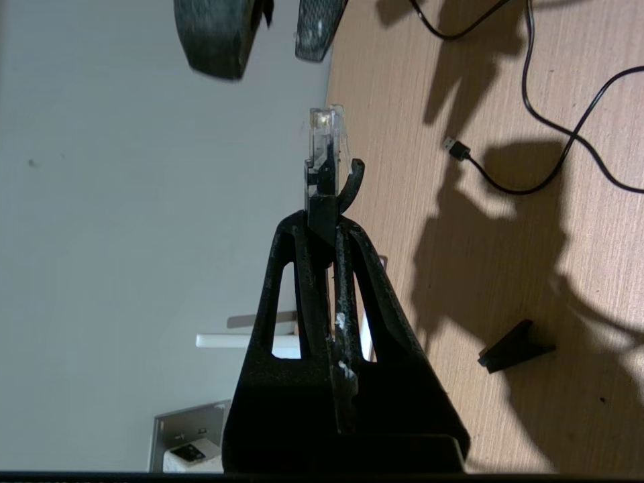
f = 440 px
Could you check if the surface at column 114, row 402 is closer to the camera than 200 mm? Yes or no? no
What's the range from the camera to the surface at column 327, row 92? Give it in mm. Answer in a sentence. From the lens, the surface at column 327, row 92 is about 627 mm away.
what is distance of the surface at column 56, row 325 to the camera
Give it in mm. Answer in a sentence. From the lens, the surface at column 56, row 325 is about 400 mm away.
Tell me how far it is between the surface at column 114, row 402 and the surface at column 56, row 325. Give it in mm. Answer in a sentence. From the surface at column 114, row 402 to the surface at column 56, row 325 it is 110 mm.
